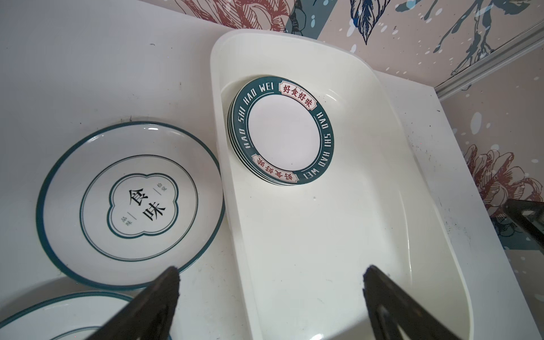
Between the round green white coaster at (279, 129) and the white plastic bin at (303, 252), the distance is 188 mm.
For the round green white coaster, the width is 181 mm.
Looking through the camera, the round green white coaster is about 324 mm away.
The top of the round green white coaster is 34 mm above the table.
